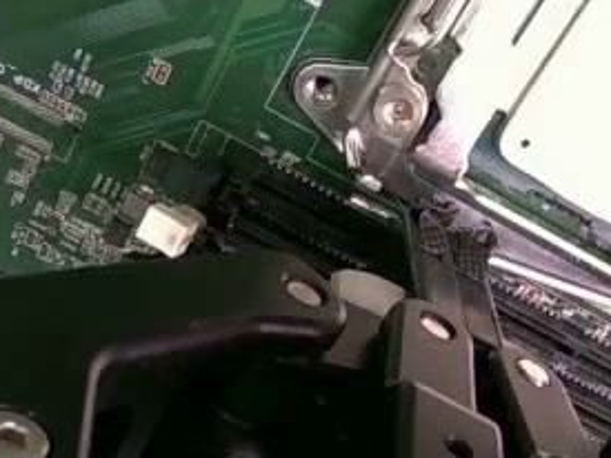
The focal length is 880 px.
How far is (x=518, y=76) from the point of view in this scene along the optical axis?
142 millimetres

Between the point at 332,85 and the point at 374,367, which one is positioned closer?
the point at 374,367

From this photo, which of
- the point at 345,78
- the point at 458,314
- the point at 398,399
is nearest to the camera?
the point at 398,399

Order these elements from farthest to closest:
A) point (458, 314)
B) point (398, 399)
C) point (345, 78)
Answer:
point (345, 78) → point (458, 314) → point (398, 399)

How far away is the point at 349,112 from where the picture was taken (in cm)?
15.3

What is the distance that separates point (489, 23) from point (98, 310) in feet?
0.261

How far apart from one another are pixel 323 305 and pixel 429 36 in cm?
5.2

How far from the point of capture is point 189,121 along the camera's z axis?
0.519 feet

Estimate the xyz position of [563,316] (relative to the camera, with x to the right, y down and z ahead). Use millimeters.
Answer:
(50, 17, 168)

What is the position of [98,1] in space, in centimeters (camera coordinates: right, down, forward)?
(-3.4, -3.7, 15.1)

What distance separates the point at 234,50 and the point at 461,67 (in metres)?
0.038

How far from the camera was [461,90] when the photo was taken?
0.144 m

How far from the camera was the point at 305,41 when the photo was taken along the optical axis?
0.151m

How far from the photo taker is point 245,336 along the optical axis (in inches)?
4.02

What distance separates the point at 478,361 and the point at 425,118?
4.4cm

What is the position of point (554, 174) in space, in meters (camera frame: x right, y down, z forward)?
(0.042, -0.009, 0.147)

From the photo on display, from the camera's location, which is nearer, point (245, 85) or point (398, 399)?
point (398, 399)

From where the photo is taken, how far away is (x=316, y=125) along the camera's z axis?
157 millimetres

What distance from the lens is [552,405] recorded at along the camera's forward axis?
11.8cm

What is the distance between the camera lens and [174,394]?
9.9 centimetres

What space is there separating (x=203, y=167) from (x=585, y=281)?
2.90 inches

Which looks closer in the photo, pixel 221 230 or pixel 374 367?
pixel 374 367
